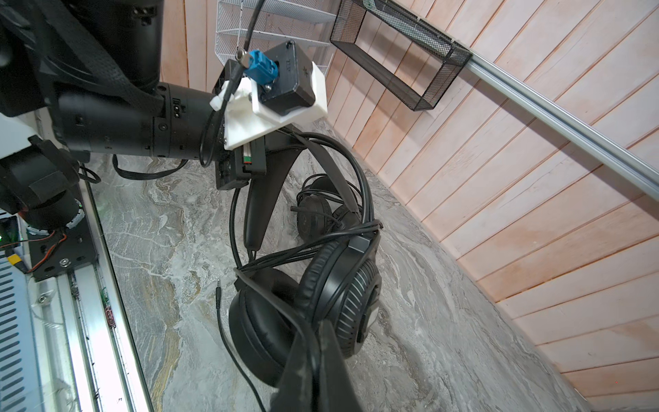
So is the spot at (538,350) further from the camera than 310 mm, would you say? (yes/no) Yes.
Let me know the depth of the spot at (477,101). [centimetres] About 57.0 cm from the camera.
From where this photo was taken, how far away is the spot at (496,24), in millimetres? It's roughly 509 mm from the lens.
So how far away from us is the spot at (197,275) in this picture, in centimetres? Looks like 41.5 cm.
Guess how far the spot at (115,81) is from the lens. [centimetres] It's roughly 13.2 cm from the lens.
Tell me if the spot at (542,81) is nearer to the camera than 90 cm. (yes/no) Yes.
